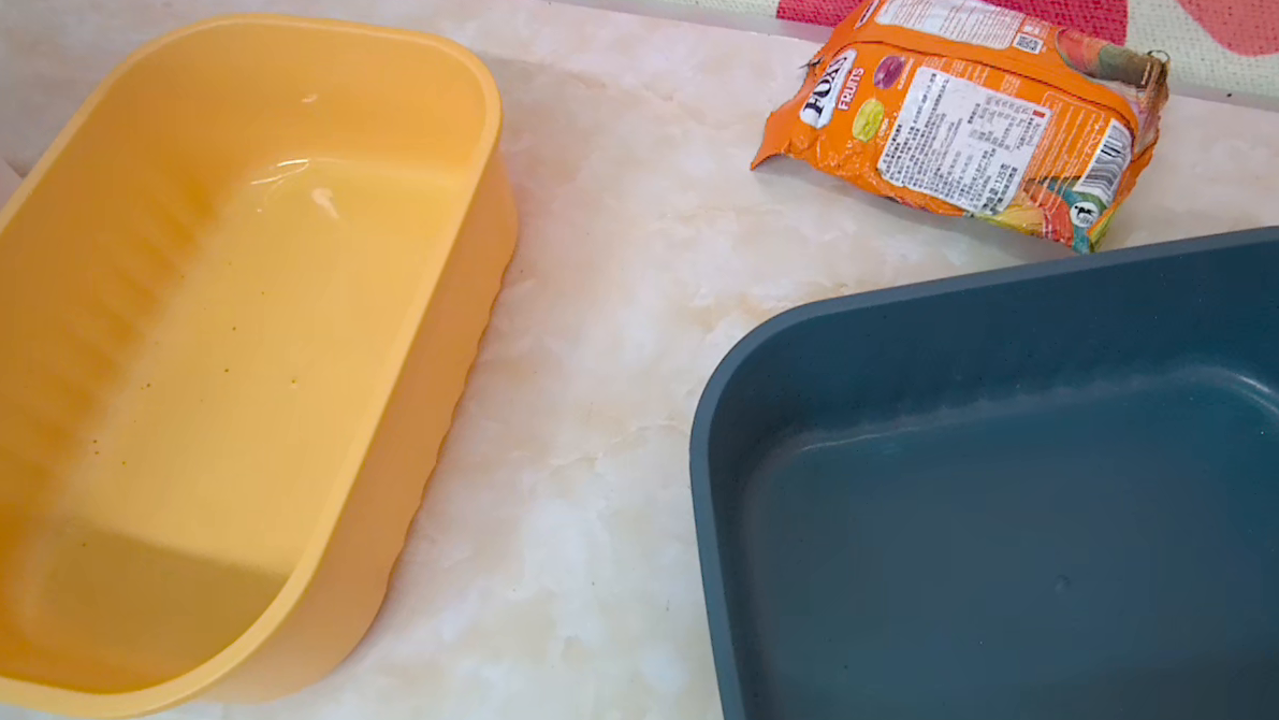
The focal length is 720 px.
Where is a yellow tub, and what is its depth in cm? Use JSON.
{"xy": [113, 499], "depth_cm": 27.7}
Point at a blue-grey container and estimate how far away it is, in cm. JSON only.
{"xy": [1173, 534], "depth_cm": 25.8}
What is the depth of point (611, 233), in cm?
32.6
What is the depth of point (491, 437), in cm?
28.5
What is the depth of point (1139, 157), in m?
0.297
